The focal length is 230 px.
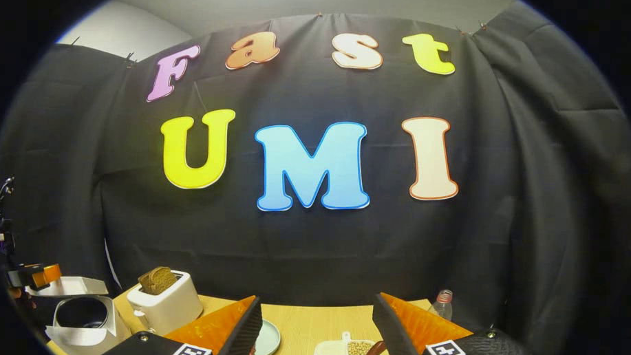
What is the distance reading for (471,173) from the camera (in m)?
0.600

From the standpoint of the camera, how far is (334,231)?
0.619m

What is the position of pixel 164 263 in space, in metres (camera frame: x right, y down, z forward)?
(-0.548, 0.325, 0.596)

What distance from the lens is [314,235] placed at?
622 mm

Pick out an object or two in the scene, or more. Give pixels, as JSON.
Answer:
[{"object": "rice cooker", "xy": [79, 336]}]

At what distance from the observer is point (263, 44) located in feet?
2.300

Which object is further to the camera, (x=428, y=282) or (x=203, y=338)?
(x=428, y=282)

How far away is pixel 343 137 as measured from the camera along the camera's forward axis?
0.653 meters

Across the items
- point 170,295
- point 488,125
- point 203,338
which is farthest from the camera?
point 488,125

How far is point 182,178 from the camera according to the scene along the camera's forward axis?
2.012 ft

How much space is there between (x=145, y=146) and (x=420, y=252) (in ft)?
3.323

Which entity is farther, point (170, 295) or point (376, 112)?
point (376, 112)

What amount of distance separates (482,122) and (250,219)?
2.878ft

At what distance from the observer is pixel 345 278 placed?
60.1 cm

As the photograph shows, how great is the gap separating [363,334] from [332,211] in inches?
15.99

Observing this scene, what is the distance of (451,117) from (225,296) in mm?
1046

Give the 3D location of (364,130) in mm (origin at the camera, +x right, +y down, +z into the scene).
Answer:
(148, -167, 652)

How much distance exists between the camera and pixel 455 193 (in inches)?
23.65
